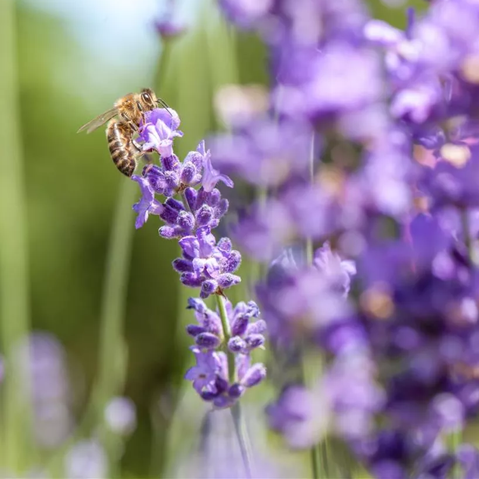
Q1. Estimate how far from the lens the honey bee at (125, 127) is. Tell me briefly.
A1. 0.190 m, roughly.

